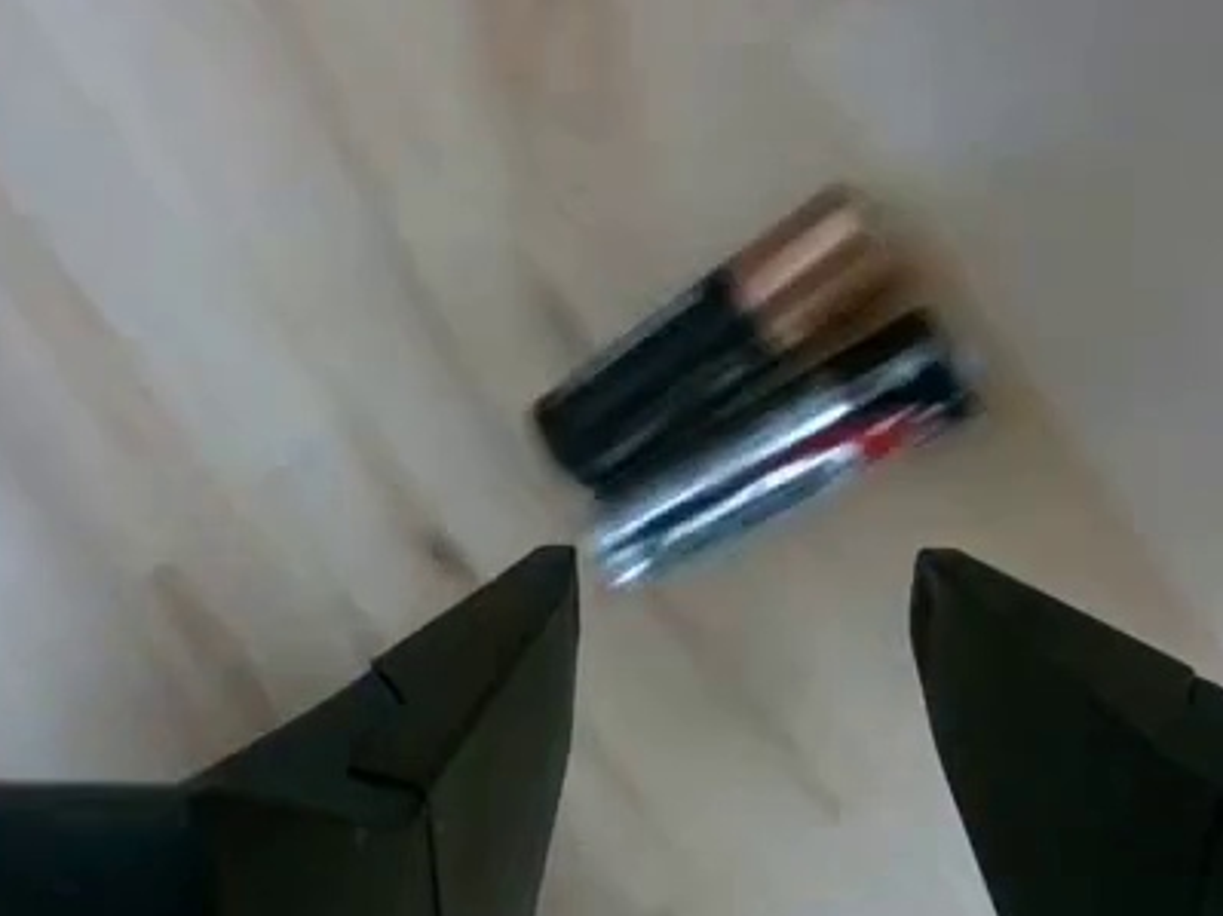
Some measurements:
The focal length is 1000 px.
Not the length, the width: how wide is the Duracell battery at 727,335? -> 1.2 cm.
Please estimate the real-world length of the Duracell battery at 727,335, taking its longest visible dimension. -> 4.6 cm.
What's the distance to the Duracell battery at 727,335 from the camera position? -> 11.4 cm.
